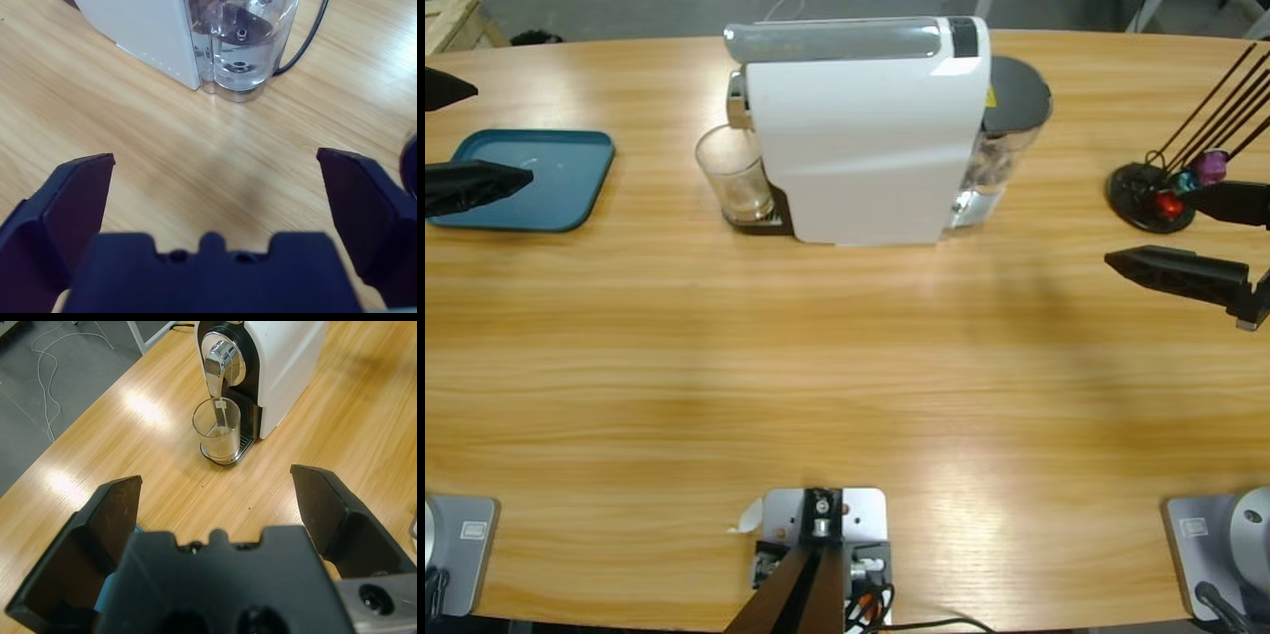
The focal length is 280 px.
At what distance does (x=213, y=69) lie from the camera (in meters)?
0.28

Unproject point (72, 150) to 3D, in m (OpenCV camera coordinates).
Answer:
(-0.153, -0.006, 0.314)

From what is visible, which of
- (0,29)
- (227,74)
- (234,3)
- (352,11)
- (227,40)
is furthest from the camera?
(0,29)

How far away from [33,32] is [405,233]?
45.3cm

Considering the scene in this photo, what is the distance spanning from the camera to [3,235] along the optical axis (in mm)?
68

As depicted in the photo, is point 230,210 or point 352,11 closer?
point 230,210

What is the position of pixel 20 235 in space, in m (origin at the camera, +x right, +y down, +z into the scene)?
(-0.048, 0.020, 0.070)

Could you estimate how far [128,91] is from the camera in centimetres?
33.3

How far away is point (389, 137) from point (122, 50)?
32.9cm

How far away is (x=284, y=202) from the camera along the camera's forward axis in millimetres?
279

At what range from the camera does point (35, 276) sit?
75mm

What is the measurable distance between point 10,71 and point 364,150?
43.3 cm

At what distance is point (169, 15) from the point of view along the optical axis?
229mm

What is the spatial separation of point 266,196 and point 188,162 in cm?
9.1

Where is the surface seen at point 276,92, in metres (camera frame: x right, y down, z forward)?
(0.079, -0.074, 0.320)

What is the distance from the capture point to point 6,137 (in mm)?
325

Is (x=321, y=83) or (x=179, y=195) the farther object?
(x=321, y=83)

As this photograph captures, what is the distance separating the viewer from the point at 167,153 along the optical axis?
11.99 inches

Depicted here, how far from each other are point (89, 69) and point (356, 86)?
31.7cm

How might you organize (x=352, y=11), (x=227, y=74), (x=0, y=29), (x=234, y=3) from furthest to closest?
1. (x=0, y=29)
2. (x=352, y=11)
3. (x=227, y=74)
4. (x=234, y=3)

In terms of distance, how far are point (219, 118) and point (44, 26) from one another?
10.72 inches

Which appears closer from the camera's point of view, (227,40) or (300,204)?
(227,40)

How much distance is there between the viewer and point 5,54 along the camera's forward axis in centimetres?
36.4
